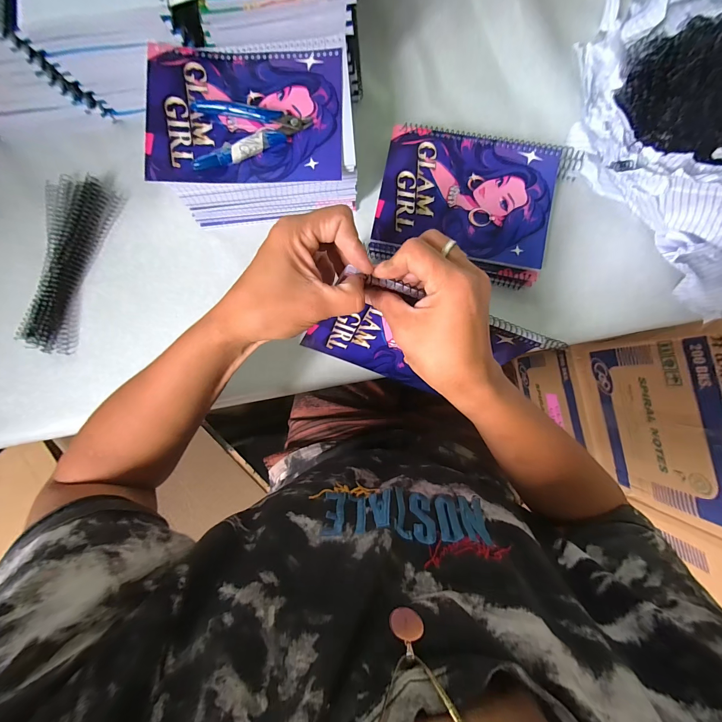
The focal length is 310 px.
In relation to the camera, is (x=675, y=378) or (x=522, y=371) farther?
(x=522, y=371)

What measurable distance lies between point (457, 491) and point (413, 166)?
0.356 meters

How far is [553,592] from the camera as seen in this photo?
18.8cm

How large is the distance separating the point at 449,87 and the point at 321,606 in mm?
573

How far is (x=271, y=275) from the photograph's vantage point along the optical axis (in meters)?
0.203

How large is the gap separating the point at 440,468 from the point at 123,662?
0.273 meters

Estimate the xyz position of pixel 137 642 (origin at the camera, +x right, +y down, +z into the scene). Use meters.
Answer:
(-0.102, 0.129, 0.143)

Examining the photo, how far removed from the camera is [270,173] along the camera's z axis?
319 mm

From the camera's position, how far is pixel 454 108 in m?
0.414

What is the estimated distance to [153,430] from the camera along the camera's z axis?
0.775 feet

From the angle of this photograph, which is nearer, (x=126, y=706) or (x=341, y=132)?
(x=126, y=706)

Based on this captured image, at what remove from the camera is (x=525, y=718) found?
0.134m

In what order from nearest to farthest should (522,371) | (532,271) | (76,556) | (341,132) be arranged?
1. (76,556)
2. (341,132)
3. (532,271)
4. (522,371)

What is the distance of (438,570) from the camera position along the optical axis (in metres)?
0.205

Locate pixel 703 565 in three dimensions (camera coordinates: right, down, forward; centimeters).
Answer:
(54.7, 32.7, 50.1)

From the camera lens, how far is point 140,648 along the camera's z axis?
0.466ft

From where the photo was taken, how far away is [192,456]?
21.98 inches

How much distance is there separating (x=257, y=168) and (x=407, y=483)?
0.343 m

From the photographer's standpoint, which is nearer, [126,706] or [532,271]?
[126,706]

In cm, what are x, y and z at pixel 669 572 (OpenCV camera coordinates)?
(20.4, 14.0, 20.7)

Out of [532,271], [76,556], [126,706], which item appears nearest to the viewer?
[126,706]

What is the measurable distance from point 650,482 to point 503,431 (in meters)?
0.569

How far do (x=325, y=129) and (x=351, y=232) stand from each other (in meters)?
0.193
